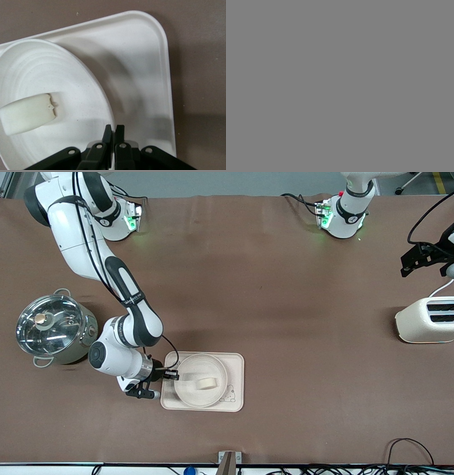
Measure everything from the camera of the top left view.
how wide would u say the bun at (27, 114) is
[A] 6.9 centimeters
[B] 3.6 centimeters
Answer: [B] 3.6 centimeters
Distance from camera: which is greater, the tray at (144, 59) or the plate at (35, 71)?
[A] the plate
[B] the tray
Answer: [A] the plate
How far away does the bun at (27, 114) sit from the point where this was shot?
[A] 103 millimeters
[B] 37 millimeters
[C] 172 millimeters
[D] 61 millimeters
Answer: [C] 172 millimeters
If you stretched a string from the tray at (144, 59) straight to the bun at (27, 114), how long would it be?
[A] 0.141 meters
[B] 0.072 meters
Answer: [A] 0.141 meters
